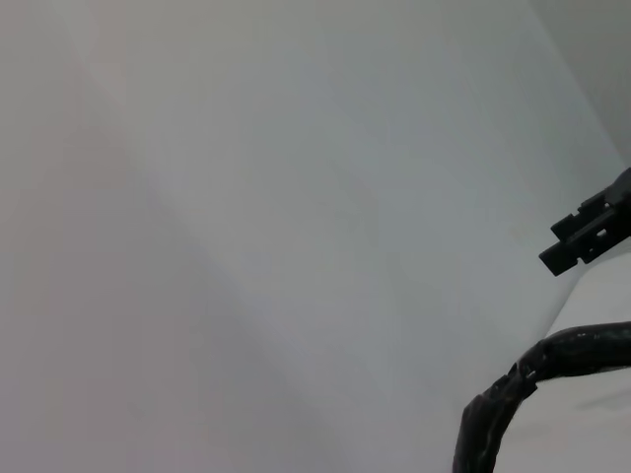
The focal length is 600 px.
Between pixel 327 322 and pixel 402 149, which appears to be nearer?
pixel 327 322

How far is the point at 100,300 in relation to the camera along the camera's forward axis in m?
0.347

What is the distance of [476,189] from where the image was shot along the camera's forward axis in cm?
62.7

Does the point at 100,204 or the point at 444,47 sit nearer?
the point at 100,204

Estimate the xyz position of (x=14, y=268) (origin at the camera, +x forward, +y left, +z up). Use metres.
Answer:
(0.325, 0.158, -0.016)

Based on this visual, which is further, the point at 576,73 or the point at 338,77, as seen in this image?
the point at 576,73

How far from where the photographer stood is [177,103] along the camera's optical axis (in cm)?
43.1

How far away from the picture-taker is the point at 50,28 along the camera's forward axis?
392mm

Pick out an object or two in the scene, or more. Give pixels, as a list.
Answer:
- dark wrapped handle [499,408]

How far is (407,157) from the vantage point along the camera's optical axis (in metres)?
0.573

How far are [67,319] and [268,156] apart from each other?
0.200 metres

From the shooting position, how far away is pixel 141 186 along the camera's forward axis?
1.281 ft

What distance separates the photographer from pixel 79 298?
340 mm

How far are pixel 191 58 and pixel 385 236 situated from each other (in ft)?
0.700

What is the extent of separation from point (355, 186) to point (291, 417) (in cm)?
20.7

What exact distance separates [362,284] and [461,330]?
11.7cm

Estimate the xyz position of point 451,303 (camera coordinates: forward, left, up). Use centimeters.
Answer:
(54.0, -12.8, -5.8)

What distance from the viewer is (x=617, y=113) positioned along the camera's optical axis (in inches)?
34.51
